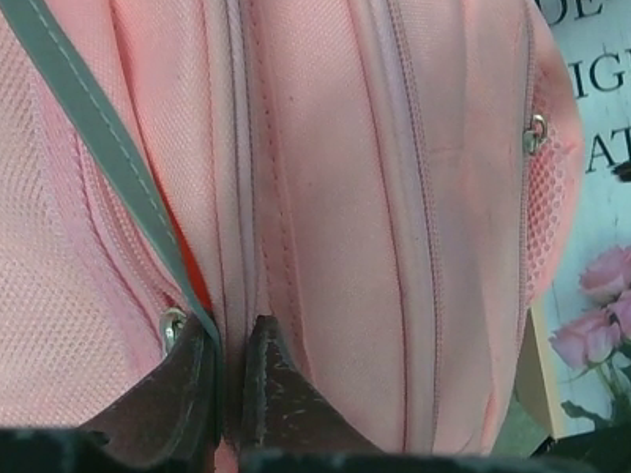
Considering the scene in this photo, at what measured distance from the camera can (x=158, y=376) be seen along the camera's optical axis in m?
0.099

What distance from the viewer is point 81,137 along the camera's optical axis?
13.5 centimetres

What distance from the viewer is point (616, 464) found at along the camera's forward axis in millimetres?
342

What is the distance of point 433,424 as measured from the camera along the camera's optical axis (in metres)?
0.168

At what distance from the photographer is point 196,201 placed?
13.3 centimetres

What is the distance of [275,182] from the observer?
149 millimetres

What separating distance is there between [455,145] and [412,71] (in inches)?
0.99

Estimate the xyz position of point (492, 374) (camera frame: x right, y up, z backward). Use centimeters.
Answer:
(5.4, -4.3, -19.3)

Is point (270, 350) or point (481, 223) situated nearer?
point (270, 350)

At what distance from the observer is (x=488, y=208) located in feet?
0.611

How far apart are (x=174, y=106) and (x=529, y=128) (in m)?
0.111

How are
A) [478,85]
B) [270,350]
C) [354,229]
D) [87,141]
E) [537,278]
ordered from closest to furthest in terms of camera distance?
[270,350]
[87,141]
[354,229]
[478,85]
[537,278]

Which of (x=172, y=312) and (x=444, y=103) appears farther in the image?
(x=444, y=103)

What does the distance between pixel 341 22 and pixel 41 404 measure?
11.8cm

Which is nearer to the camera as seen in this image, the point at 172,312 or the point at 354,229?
the point at 172,312

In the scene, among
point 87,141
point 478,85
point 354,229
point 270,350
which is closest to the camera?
point 270,350

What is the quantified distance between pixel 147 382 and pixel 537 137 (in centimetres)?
14.7

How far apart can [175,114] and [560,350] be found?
0.221 metres

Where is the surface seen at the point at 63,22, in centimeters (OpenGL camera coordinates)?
(-5.8, 4.9, -13.8)

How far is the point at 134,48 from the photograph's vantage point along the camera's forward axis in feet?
0.463

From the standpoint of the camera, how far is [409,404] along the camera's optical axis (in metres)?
0.164

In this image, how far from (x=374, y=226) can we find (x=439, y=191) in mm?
24

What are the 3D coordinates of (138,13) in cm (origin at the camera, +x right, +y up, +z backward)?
(-4.1, 5.2, -14.1)
